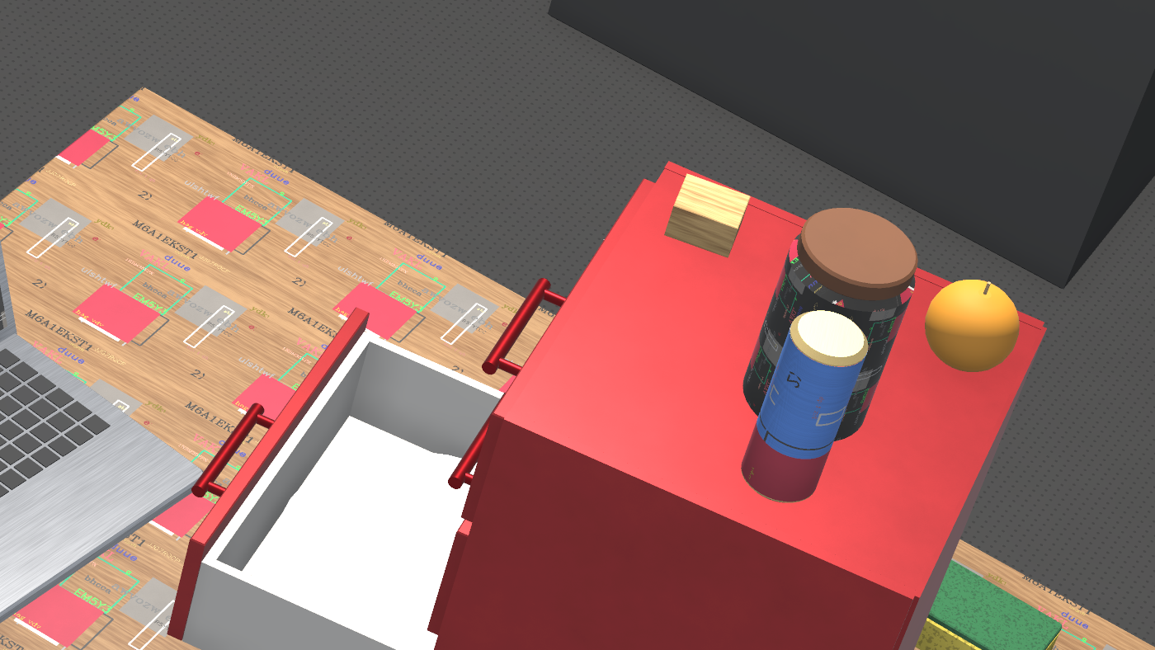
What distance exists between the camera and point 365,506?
3104mm

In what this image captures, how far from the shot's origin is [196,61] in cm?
459.1

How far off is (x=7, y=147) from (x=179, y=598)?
5.072ft

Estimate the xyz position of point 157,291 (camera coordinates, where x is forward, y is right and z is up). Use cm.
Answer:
(326.6, -33.9, 2.7)

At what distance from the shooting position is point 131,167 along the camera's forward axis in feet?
11.070

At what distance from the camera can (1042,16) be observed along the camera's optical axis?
4475 mm

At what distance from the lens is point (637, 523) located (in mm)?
2725

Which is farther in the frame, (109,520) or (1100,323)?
(1100,323)

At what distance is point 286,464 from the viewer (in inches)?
119.13

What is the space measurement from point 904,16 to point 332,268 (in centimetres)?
138.6

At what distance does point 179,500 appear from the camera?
10.128ft

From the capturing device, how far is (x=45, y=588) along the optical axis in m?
2.980

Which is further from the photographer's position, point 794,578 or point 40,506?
point 40,506

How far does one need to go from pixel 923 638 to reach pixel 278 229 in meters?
0.645

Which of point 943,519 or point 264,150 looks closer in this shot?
point 943,519

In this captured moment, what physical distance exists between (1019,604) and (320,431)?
1.850ft

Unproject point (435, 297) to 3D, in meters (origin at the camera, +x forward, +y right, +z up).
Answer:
(3.341, -0.118, 0.023)
